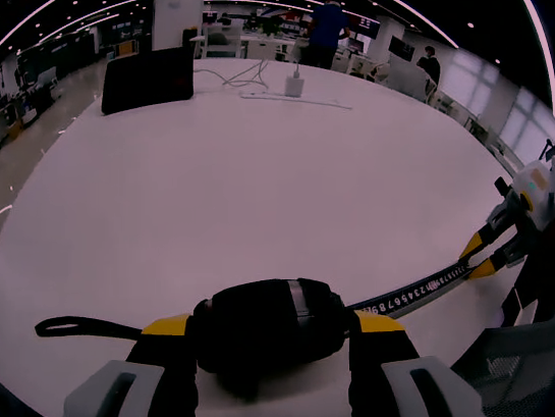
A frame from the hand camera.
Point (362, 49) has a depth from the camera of 368.0 cm.
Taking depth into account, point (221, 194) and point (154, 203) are 7.6 cm apart.
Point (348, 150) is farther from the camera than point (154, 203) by 13.3 cm.
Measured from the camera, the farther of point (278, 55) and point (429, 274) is point (278, 55).
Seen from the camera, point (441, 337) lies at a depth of 14.2 cm.
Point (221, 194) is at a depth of 23.0 cm.
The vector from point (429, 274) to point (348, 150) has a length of 23.3 cm.
